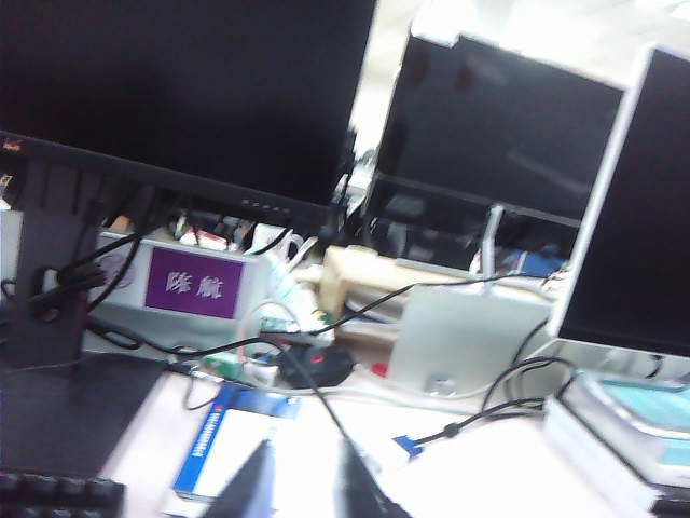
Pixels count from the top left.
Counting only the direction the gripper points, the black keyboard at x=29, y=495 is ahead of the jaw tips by 15.8 cm.
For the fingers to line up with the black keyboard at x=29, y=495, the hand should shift 22.5 cm left.
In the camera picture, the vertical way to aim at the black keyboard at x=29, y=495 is down.
